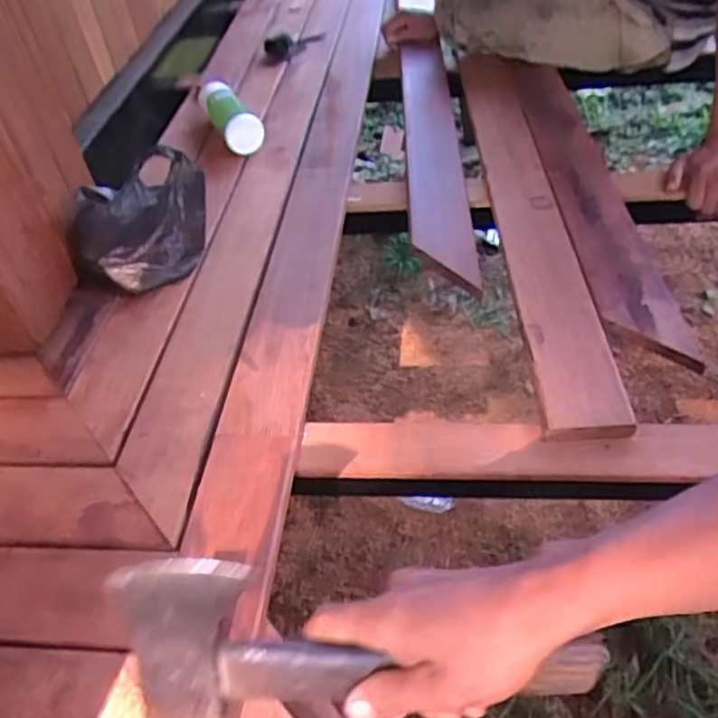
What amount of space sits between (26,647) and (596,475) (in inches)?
20.83

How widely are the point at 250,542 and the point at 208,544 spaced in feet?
0.13

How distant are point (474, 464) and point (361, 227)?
1.724ft

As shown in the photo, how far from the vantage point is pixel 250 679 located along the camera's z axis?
37.7 centimetres

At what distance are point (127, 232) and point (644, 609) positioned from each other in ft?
2.47

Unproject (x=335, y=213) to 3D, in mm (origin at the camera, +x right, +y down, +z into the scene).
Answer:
(-35, -219, 1004)

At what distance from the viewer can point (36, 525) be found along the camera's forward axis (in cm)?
64.3

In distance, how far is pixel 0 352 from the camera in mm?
823

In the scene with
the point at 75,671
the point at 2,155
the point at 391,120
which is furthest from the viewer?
the point at 391,120

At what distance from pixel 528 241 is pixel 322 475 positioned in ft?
1.38

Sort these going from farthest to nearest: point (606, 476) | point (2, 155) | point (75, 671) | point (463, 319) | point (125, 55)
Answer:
1. point (463, 319)
2. point (125, 55)
3. point (2, 155)
4. point (606, 476)
5. point (75, 671)

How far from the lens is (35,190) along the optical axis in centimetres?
83.8

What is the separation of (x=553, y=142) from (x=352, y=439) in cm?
66.6

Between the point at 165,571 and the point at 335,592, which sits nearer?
the point at 165,571

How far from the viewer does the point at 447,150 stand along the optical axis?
1.42 m

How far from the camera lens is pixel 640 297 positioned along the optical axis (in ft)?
2.45

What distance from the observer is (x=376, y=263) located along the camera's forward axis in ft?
7.42

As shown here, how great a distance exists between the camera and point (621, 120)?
2198mm

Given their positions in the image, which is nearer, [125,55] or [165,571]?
[165,571]

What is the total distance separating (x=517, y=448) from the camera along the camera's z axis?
66.4 cm

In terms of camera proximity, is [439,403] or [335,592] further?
[439,403]

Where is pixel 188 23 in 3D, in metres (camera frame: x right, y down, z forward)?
(-0.424, -0.836, 1.658)

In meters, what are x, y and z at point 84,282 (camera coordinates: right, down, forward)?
(-0.375, -0.104, 0.910)
